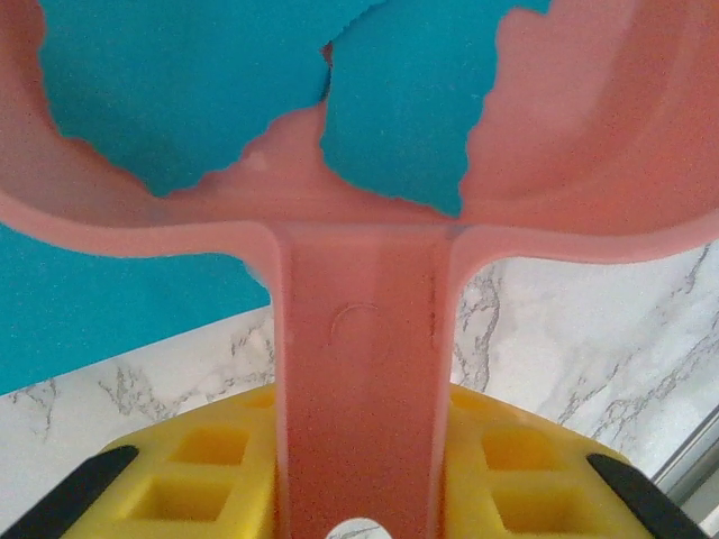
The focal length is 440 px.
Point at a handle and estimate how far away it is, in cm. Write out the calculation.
Pixel: (365, 305)
Edges: (278, 382), (448, 382)
Span in pixels = 448 - 278 = 170 px
Actual span: about 2.3 cm
Distance from the camera = focal length * actual span / span in pixels = 440 * 2.3 / 170 = 6.0 cm
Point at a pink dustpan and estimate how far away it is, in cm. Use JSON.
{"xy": [592, 148], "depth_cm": 9.3}
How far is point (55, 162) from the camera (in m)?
0.08
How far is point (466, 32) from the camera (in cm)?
9.2
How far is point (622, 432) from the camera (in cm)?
15.2
